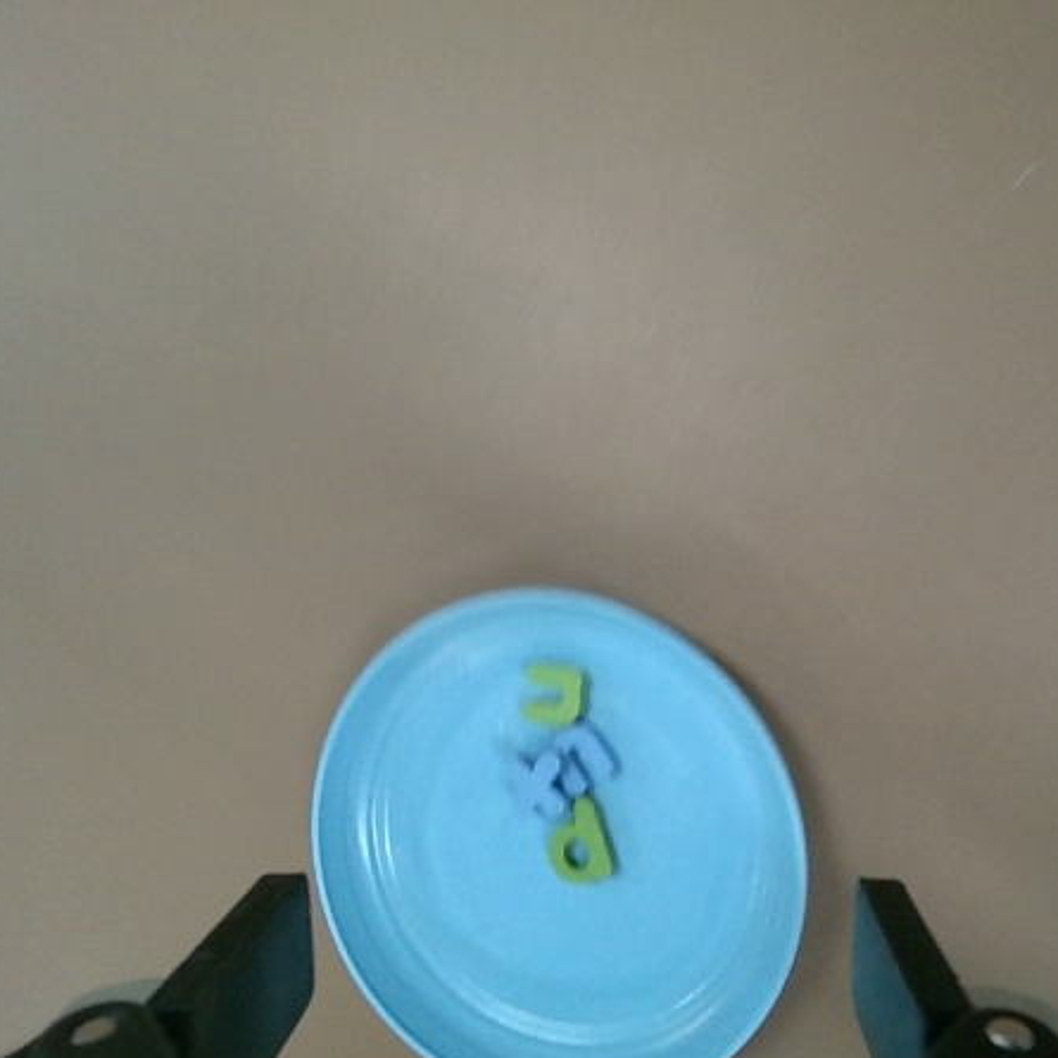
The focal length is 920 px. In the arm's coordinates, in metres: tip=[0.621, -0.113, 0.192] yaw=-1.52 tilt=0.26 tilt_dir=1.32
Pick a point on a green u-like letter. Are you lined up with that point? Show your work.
Green u-like letter: pixel (557, 695)
Where the gripper would land: (733, 743)
Error right in the image ≈ -0.071 m
Error up in the image ≈ 0.016 m
Image right, in the arm's axes = (cos(yaw), sin(yaw)) = (cos(-1.52), sin(-1.52)) = (0.051, -0.999)
Image up, in the arm's axes = (-sin(yaw), cos(yaw)) = (0.999, 0.051)
Move = error right · image right + error up · image up = -0.071 · (0.051, -0.999) + 0.016 · (0.999, 0.051) = (0.012, 0.072) m
New position = tip + move = (0.621, -0.113) + (0.012, 0.072) = (0.633, -0.041) m
Length of the move = √(0.012² + 0.072²) = 0.073 m
Lined up (within 0.02 m)? 0.073 ≥ 0.02, so no
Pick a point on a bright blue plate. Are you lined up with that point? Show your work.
Bright blue plate: pixel (443, 952)
Where the gripper would land: (733, 743)
Error right in the image ≈ -0.123 m
Error up in the image ≈ -0.092 m
Image right, in the arm's axes = (cos(yaw), sin(yaw)) = (cos(-1.52), sin(-1.52)) = (0.051, -0.999)
Image up, in the arm's axes = (-sin(yaw), cos(yaw)) = (0.999, 0.051)
Move = error right · image right + error up · image up = -0.123 · (0.051, -0.999) + (-0.092) · (0.999, 0.051) = (-0.098, 0.118) m
New position = tip + move = (0.621, -0.113) + (-0.098, 0.118) = (0.523, 0.005) m
Length of the move = √((-0.098)² + 0.118²) = 0.153 m
Lined up (within 0.02 m)? 0.153 ≥ 0.02, so no
